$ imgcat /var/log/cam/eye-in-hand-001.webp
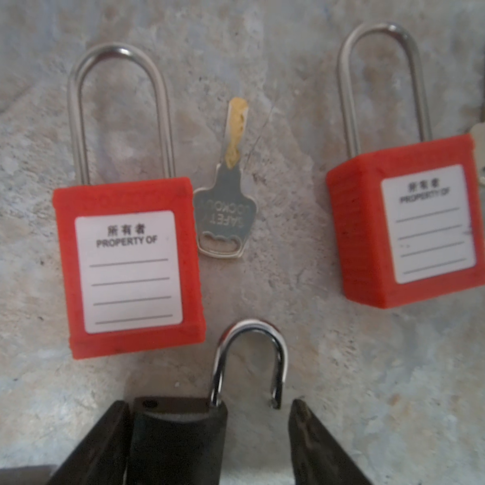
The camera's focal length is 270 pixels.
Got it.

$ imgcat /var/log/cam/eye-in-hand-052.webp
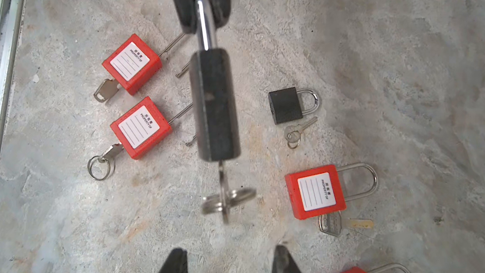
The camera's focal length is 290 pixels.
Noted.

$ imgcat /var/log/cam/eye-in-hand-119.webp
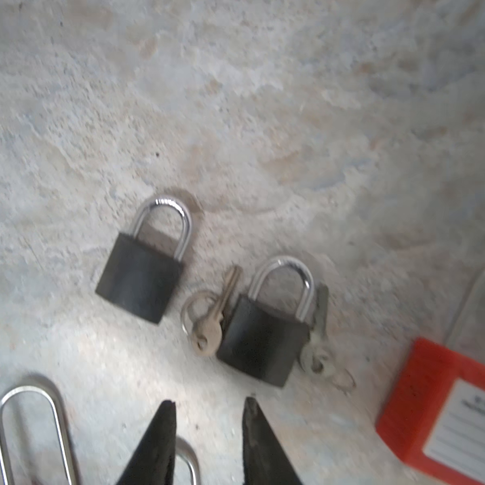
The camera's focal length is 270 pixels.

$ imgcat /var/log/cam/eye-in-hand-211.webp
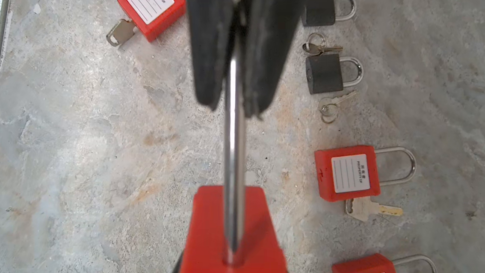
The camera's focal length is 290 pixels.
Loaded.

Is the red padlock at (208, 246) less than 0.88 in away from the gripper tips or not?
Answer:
no
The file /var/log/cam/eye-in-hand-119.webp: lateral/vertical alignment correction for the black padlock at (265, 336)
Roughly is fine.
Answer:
1 in right / 0 in up
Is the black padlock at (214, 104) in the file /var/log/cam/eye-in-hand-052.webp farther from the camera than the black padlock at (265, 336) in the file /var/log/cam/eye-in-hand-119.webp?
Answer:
no
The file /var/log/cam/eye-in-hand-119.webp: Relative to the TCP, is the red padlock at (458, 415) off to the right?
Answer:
yes
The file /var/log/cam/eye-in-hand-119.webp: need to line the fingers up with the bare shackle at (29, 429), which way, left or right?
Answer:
left
